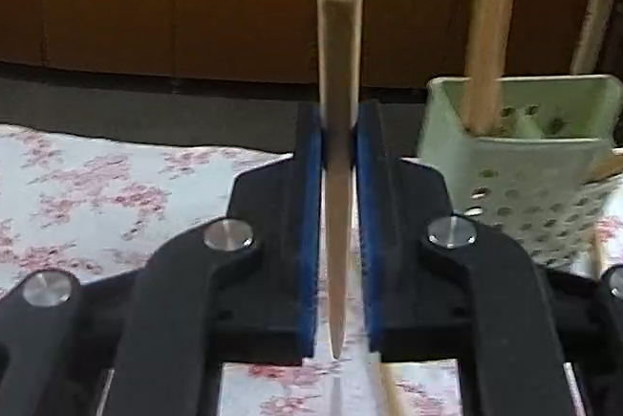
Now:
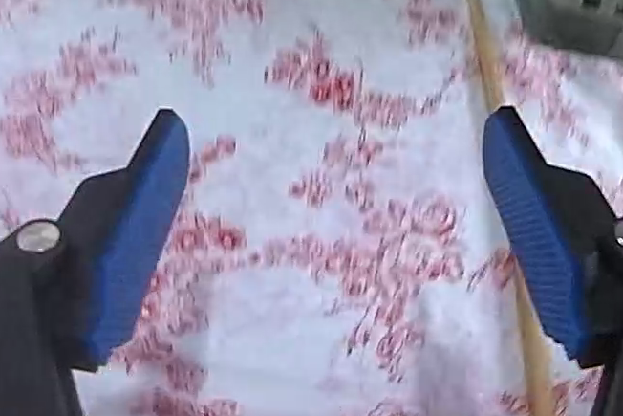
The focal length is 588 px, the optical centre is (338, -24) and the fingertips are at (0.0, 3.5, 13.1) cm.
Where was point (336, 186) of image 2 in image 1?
out of view
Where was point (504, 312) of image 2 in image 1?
out of view
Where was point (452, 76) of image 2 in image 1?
[349, 343]
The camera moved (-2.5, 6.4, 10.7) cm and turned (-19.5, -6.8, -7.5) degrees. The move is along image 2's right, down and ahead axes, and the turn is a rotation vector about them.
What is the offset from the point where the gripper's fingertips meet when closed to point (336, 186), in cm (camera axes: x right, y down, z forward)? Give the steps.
Same point in image 1: out of view, so can't triangulate
Depth ~ 20.1 cm
Right of the camera ~ 0.0 cm
Down from the camera ~ 7.5 cm
From the fingertips = (right, down, depth) - fingertips = (0.0, 7.5, 20.1) - (0.0, 3.5, 13.1) = (0.0, 4.0, 7.0) cm
Would the fingertips close on that exact spot? no
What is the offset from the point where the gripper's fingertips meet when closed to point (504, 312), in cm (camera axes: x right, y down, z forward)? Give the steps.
Same point in image 1: out of view, so can't triangulate
Depth ~ 17.2 cm
Right of the camera ~ 5.7 cm
Down from the camera ~ 11.5 cm
From the fingertips = (right, down, depth) - fingertips = (5.7, 11.5, 17.2) - (0.0, 3.5, 13.1) = (5.7, 8.0, 4.1) cm
Would the fingertips close on that exact spot? no
